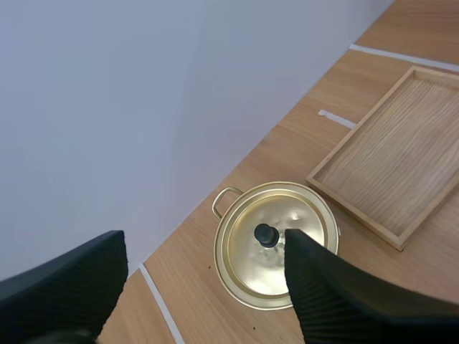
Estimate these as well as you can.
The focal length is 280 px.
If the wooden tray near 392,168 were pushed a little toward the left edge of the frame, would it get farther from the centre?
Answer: no
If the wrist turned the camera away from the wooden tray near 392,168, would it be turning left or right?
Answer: left
